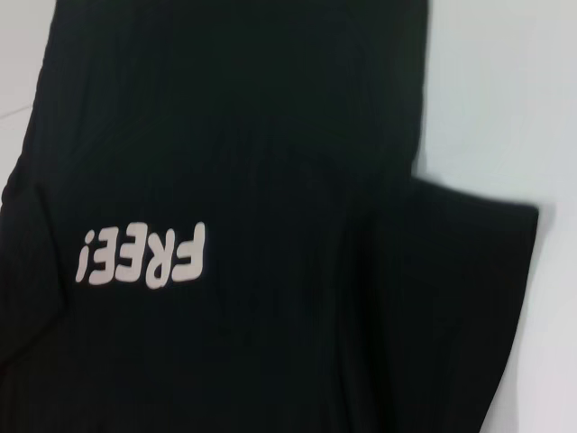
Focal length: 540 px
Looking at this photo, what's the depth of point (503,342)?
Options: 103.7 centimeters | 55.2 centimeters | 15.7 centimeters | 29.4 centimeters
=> 29.4 centimeters
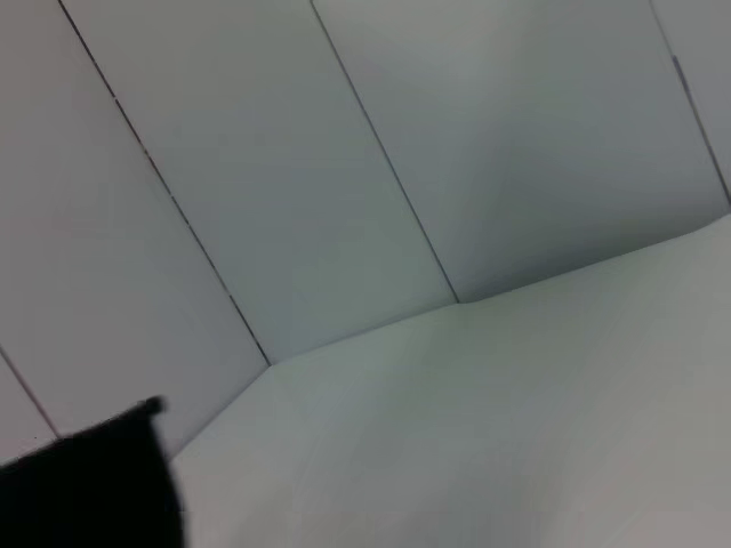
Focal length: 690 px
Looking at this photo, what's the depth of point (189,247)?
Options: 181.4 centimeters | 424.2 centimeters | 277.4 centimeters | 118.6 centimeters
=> 118.6 centimeters
